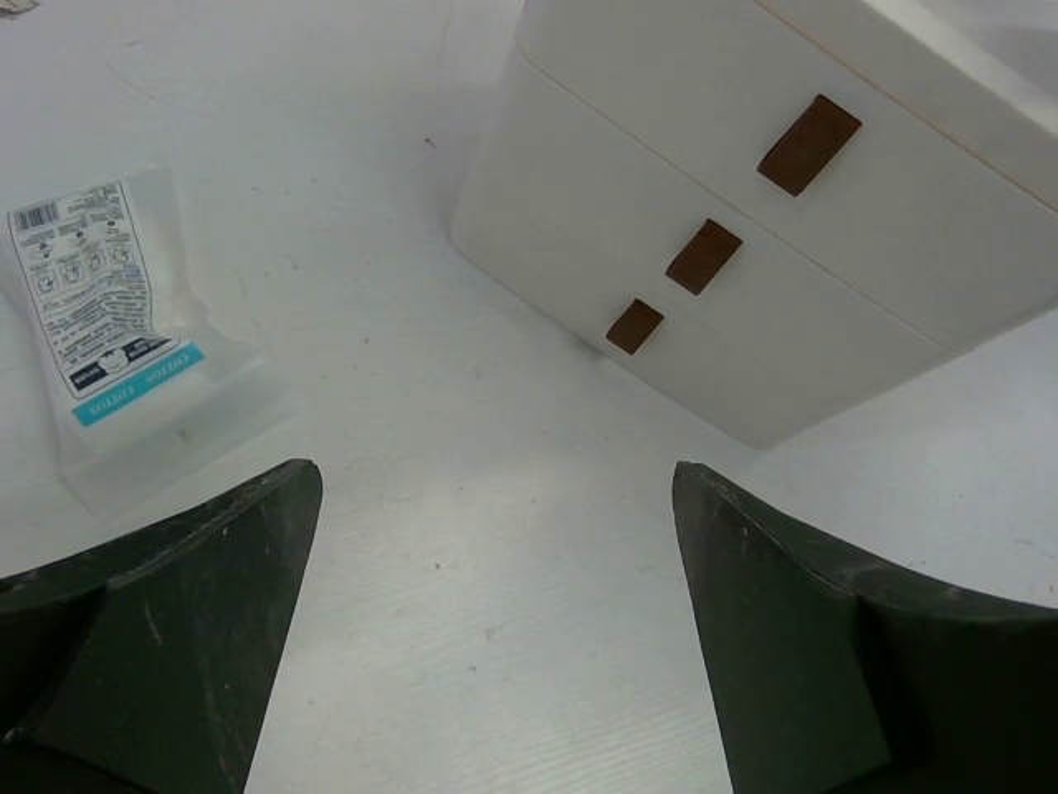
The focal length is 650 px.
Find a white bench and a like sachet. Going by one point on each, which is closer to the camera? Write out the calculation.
White bench: pixel (414, 545), depth ~ 35.0 cm
Like sachet: pixel (114, 313), depth ~ 29.9 cm
Depths: 29.9 < 35.0
Answer: like sachet
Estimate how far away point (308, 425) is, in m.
0.357
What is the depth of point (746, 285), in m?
0.330
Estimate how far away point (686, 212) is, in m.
0.312
